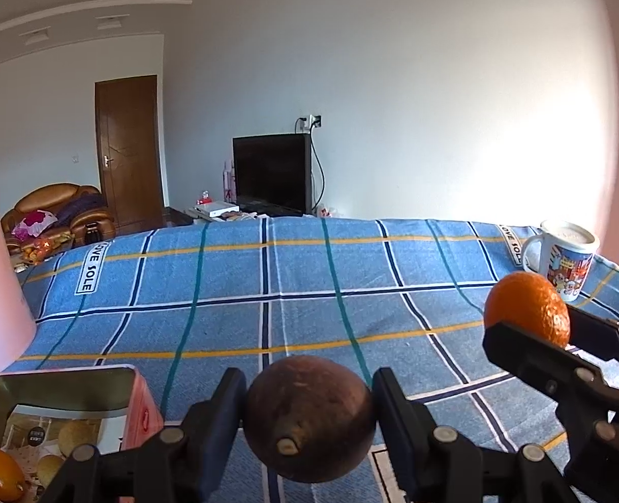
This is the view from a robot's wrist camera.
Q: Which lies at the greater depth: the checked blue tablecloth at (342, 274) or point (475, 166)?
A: point (475, 166)
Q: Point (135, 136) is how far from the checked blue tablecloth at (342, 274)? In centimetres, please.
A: 431.8cm
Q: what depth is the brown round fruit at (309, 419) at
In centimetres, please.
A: 8.3cm
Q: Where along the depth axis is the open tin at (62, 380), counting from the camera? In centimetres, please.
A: 15.2cm
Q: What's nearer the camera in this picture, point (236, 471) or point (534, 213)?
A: point (236, 471)
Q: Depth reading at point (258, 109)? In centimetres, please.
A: 205.4cm
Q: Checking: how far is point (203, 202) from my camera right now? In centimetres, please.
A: 234.0cm
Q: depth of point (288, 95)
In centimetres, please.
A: 179.1cm
